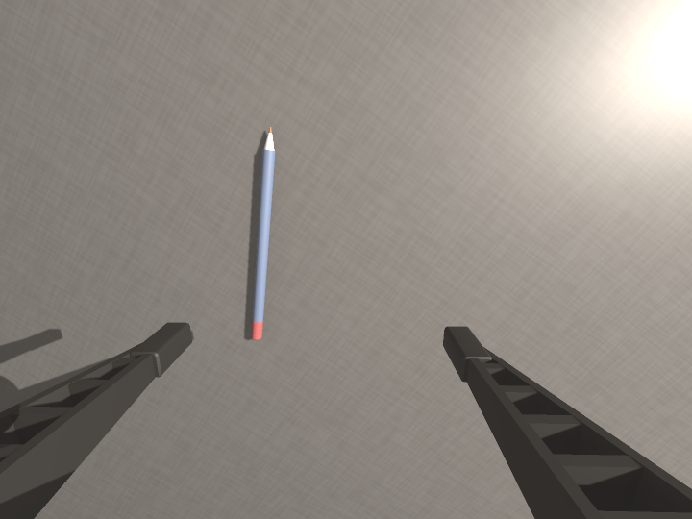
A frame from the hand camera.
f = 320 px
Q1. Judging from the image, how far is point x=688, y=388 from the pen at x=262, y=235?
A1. That's roughly 31.8 cm.

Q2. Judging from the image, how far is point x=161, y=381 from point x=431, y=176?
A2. That's roughly 25.0 cm.

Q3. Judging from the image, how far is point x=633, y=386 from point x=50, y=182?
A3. That's roughly 42.9 cm.

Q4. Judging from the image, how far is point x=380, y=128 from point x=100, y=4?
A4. That's roughly 17.7 cm.

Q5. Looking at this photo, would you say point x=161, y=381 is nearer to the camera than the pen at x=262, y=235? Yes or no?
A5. No

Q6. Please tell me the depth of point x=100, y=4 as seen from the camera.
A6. Depth: 18.6 cm.

